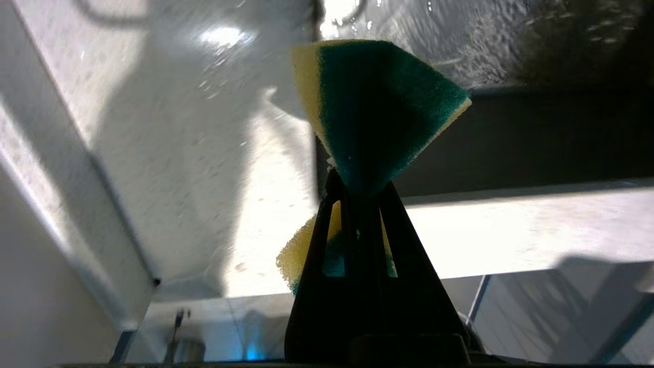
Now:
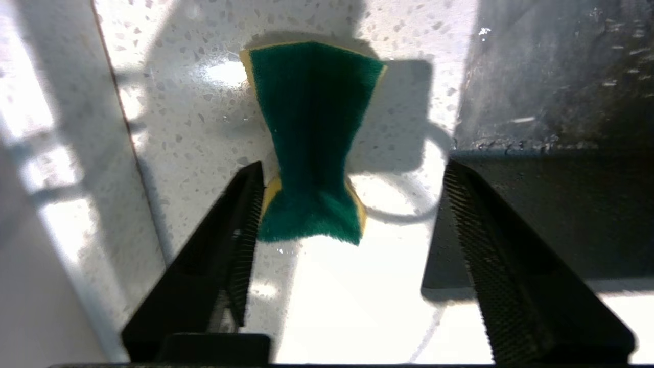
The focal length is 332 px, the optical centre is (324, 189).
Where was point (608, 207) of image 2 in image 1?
[516, 136]
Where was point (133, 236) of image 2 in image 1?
[62, 153]
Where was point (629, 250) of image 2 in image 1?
[518, 169]
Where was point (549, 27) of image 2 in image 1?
out of view
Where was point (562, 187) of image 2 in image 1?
[481, 121]
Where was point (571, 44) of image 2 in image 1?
out of view
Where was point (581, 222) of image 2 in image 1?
[486, 149]
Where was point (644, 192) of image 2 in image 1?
[555, 122]
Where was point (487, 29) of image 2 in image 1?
out of view
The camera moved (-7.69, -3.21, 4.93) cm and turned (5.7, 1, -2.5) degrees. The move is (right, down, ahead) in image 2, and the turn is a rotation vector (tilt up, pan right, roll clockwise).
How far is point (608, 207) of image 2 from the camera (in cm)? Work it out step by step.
In image 1: (516, 136)
Lens distortion: too large to triangulate
Depth by eye ≈ 33.6 cm
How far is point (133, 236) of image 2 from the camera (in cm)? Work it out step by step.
In image 1: (62, 153)
Lens distortion: small
With the camera's turn undone = (62, 153) rotated by (-5.7, -1, 2.5) degrees = (56, 174)
Shift in x = 56 - 133 = -77 px
Pixels from centre = 56 - 324 = -268 px
Depth = (focal length · move right - pixels from centre · move ahead) / shift = (332 · (-7.69) - (-268) · 4.93) / (-77) = (-2553.08 - (-1321.24)) / (-77) = -1231.84 / (-77) = 16.0 cm
